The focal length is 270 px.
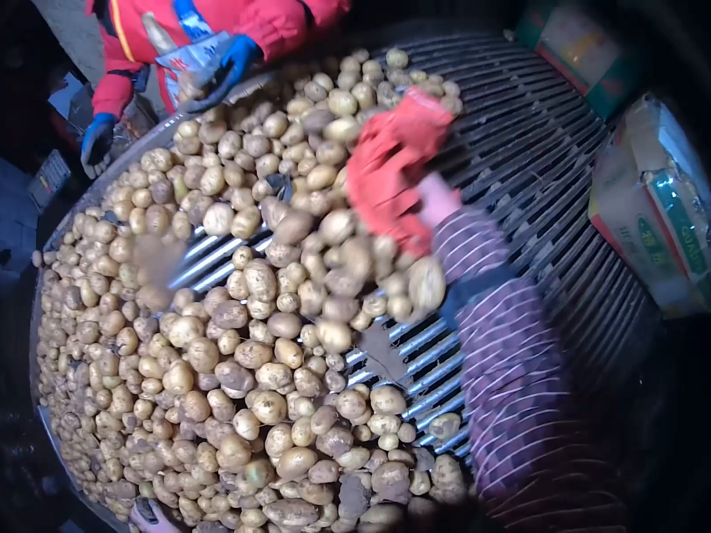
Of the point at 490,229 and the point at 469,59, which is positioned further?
the point at 469,59

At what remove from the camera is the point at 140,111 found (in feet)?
2.440

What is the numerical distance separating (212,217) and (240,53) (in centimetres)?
25.3

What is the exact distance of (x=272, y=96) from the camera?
0.435 metres

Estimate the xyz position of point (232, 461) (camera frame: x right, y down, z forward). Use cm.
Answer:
(-15.2, 25.1, 25.6)

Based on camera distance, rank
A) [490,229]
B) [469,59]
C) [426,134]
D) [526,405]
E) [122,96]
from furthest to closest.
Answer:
[469,59] → [122,96] → [490,229] → [426,134] → [526,405]

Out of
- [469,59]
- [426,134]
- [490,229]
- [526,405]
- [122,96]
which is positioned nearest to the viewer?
[526,405]

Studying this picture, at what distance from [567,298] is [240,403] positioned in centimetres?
59.3

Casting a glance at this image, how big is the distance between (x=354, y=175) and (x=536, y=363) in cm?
30.3

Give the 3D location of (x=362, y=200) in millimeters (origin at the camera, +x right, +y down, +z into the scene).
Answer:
(9, -81, 327)

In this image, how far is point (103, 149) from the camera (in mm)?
381

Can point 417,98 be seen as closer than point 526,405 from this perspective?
No

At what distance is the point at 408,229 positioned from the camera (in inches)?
13.00

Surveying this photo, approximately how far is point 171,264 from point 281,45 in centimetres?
40.3

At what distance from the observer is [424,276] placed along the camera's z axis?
1.069 feet

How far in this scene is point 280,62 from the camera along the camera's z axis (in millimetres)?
398

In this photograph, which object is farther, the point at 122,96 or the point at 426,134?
the point at 122,96

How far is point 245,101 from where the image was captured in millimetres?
412

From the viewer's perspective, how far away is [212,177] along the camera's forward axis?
0.363 metres

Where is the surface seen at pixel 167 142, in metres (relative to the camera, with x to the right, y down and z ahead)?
(-0.394, -0.263, 0.433)

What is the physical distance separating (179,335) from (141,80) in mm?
606

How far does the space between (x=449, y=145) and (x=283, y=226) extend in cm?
35.3

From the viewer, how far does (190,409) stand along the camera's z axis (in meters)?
0.287
